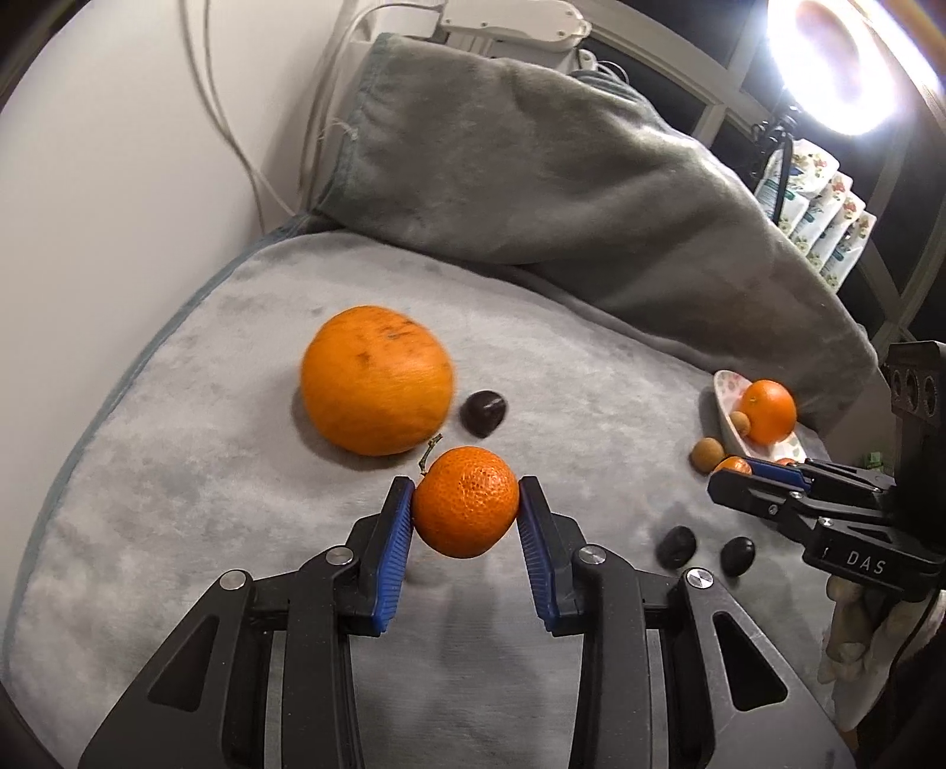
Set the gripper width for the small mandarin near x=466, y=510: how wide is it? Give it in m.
0.030 m or so.
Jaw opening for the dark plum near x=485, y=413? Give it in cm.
Around 2.7 cm across.
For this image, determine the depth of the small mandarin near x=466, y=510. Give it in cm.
The small mandarin near x=466, y=510 sits about 10.0 cm away.
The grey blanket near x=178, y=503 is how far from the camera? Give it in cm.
11.1 cm, roughly.
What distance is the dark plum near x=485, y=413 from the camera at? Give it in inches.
It's about 7.5 in away.
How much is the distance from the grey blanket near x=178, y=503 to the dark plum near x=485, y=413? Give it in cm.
About 15.7 cm, straight-line.
